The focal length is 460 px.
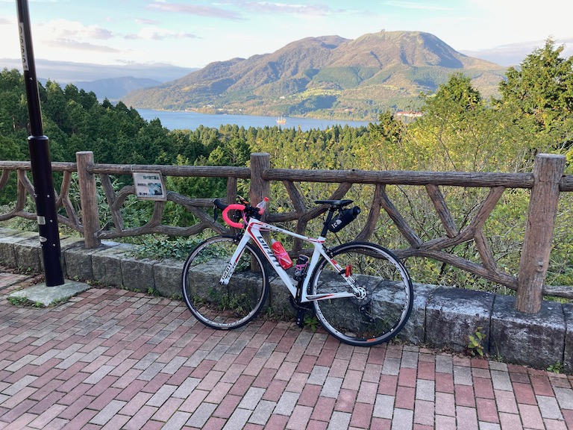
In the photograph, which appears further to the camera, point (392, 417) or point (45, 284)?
point (45, 284)

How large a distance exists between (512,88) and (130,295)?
22.8 metres

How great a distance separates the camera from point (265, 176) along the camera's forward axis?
422cm

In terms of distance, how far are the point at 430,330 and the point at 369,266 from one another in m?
2.64

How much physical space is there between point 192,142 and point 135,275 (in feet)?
158

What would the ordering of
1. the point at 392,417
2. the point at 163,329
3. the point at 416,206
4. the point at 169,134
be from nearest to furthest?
1. the point at 392,417
2. the point at 163,329
3. the point at 416,206
4. the point at 169,134

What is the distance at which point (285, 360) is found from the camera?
11.3ft

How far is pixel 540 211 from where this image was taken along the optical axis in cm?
330

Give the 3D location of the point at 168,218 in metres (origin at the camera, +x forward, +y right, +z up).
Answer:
(28.08, -7.20, -0.20)

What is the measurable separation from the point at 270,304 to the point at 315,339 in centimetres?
61

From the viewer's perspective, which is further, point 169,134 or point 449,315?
point 169,134

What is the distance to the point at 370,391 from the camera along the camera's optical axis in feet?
9.99

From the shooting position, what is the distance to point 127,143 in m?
40.5

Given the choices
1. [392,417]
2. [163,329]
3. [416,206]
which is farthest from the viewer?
[416,206]

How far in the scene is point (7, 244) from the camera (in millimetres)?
5629

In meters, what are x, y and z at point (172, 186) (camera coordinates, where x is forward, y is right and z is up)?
(28.64, -7.06, 1.78)

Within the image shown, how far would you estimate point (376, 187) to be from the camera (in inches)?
154

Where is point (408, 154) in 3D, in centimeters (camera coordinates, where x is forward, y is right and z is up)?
(718, 190, 95)

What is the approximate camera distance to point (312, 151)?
10.0 metres

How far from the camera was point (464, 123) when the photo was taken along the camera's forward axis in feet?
24.0

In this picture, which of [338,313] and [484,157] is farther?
[484,157]

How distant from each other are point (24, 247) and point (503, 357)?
5.23m

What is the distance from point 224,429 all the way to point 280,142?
9406 mm
